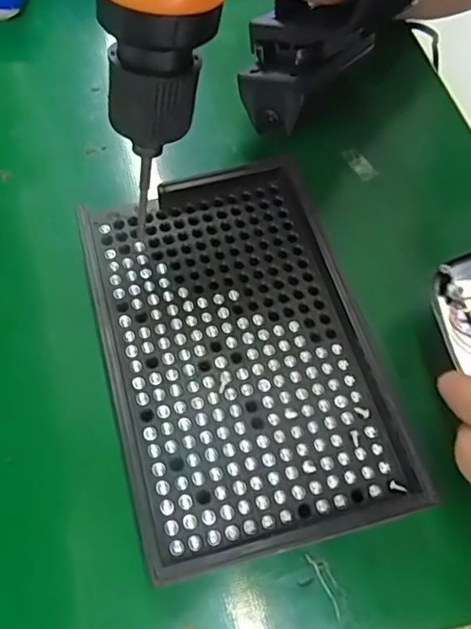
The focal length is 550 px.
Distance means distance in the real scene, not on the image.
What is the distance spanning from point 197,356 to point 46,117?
0.483ft

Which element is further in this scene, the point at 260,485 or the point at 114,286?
the point at 114,286

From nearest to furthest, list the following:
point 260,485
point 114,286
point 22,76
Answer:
point 260,485
point 114,286
point 22,76

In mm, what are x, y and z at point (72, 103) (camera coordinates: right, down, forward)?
(-82, -106, 257)

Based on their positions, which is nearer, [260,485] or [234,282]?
[260,485]

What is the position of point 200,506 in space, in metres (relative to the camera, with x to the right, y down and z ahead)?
(-0.012, 0.060, 0.178)

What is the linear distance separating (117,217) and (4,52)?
0.437ft

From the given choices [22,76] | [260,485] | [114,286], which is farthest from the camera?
[22,76]

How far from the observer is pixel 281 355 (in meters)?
0.199

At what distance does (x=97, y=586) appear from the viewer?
7.20 inches

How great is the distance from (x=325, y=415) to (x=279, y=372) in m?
0.021

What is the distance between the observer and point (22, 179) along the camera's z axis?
237mm

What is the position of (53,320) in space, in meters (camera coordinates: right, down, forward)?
(-0.075, 0.001, 0.216)

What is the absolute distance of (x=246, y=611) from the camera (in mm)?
183

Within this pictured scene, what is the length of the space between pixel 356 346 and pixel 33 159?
0.166 meters

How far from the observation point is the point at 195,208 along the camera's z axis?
0.222 metres

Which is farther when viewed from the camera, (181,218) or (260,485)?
(181,218)

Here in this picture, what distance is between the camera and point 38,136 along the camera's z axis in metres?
0.247

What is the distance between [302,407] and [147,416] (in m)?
0.053

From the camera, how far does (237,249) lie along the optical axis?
215mm

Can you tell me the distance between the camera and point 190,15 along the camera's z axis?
13.2cm

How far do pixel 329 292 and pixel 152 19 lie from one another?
117mm

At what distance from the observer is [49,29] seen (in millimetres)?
275
